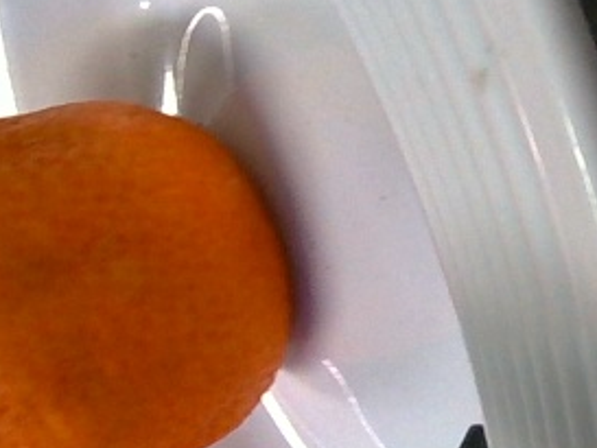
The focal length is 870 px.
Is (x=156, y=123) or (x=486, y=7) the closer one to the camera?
(x=486, y=7)

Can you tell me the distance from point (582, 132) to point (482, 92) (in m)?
0.01

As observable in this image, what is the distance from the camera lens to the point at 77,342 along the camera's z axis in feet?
0.45

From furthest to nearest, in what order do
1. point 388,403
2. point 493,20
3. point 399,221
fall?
1. point 388,403
2. point 399,221
3. point 493,20

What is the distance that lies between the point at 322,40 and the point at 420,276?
0.04 metres

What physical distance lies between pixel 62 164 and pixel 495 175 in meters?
0.09

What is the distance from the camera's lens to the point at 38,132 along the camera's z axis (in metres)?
0.15

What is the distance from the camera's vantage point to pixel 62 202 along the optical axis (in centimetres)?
14.1

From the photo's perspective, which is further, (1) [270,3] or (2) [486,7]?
(1) [270,3]

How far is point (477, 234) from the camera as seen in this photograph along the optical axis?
70 mm

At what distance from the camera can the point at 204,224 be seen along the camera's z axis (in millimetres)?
147

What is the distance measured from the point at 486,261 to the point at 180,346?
0.271ft

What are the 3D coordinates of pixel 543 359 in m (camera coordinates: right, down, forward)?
(0.019, 0.011, 0.067)

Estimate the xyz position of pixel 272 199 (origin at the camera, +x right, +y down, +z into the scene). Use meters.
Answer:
(-0.004, -0.004, 0.157)

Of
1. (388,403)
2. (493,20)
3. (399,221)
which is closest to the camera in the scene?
(493,20)

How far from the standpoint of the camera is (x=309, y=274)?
156 millimetres

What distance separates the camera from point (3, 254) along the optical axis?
136 millimetres

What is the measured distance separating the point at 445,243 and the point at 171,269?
0.242ft

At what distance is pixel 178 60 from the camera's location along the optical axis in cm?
16.5

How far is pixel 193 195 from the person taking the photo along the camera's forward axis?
148mm

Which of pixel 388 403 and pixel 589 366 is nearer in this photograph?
pixel 589 366

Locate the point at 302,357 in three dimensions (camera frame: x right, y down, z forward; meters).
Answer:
(0.001, 0.026, 0.170)

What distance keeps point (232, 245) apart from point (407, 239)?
3.4 cm
